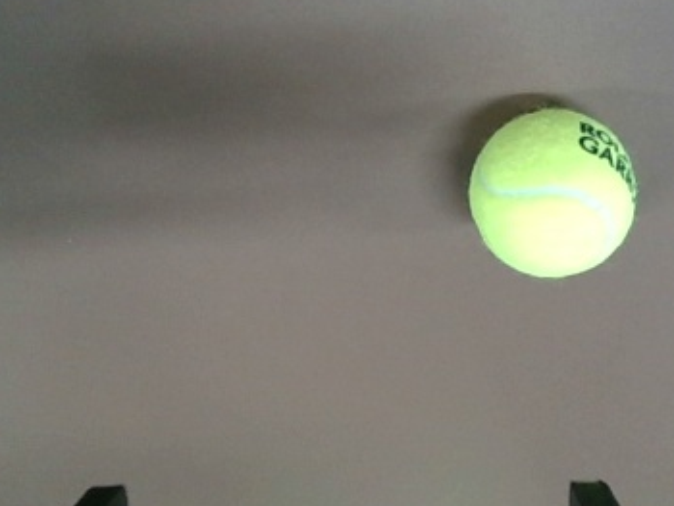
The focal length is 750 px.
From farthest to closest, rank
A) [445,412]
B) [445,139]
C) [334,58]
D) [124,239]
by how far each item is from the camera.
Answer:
1. [445,412]
2. [124,239]
3. [445,139]
4. [334,58]

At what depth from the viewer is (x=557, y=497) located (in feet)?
1.60

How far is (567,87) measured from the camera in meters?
0.30

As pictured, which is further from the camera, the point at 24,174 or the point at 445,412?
the point at 445,412

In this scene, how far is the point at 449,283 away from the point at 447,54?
0.403 ft

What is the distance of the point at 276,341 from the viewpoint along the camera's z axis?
400 mm

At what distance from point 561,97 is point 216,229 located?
0.548 ft

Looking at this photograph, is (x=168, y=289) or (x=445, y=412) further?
(x=445, y=412)

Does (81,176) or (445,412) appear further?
(445,412)

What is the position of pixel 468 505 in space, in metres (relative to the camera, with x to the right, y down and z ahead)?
(0.088, 0.167, 0.493)

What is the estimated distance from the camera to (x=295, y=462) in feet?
1.53

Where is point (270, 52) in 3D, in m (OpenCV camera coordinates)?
(-0.026, -0.080, 0.297)

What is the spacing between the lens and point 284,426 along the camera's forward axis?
445 millimetres

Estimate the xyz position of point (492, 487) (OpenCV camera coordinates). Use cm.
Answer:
(10.1, 15.2, 48.2)

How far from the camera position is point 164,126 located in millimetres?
320

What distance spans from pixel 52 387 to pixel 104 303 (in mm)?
76

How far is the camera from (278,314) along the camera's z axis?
0.39 meters

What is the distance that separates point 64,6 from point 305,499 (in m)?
0.34

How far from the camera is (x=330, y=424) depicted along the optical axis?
17.44 inches

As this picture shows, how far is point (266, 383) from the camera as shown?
0.42 m

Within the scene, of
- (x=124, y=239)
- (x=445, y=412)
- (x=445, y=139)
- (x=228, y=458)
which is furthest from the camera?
(x=228, y=458)

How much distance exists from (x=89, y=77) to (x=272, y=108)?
0.07 metres

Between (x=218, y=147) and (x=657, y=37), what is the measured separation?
0.618 ft
